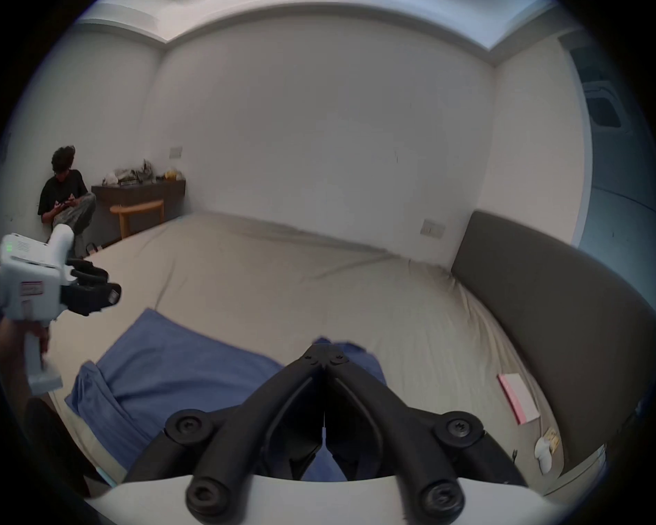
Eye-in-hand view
Query: How far is the point at [438, 227] from where the picture was taken, in millimeters? Answer in a sentence.
Result: Its depth is about 1225 millimeters.
Query: Is the point at [190, 172] more in the foreground than the point at [432, 146]?
Result: Nope
Query: distance from camera to the point at [332, 166], in millimeters? Answer in a sentence.
Result: The depth is 1173 millimeters.
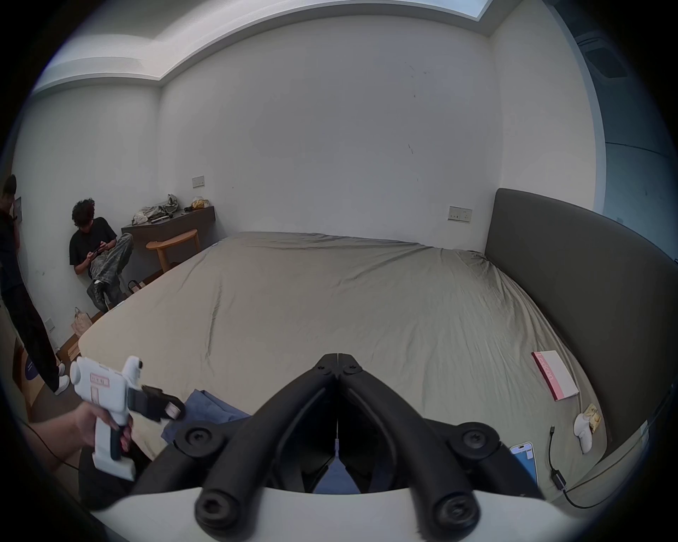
Query: How far is the point at [414, 206] from where the picture was taken, in millimeters? Answer in a sentence.
Result: Its depth is about 1254 millimeters.
Query: Is the point at [440, 233] more in the foreground than the point at [350, 321]?
Result: Nope
Query: distance from camera to the point at [423, 134], in millimeters? Answer in a sentence.
Result: The depth is 1028 millimeters.
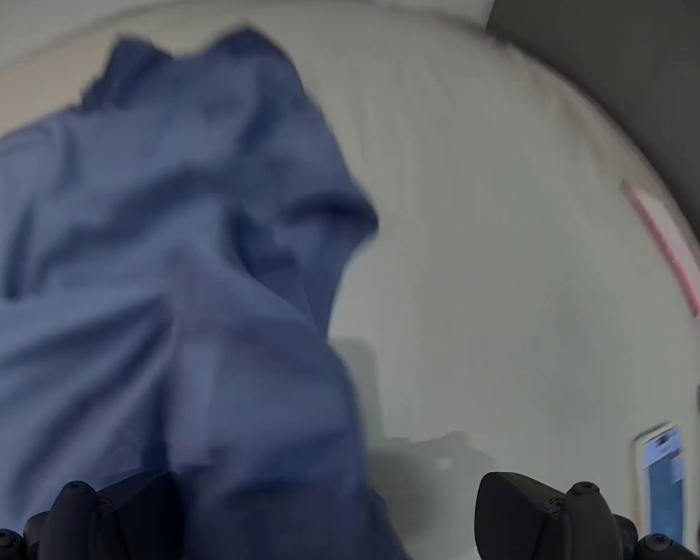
Query: How far is the point at [250, 145] from where the picture was taken, in millimeters? Answer in a sentence.
Result: Its depth is about 183 millimeters.
Query: Is the point at [409, 481] more in the foreground than the point at [467, 215]?
Result: Yep
Query: distance from camera to the point at [547, 443], in millimeters? Answer in a sentence.
Result: The depth is 119 millimeters.
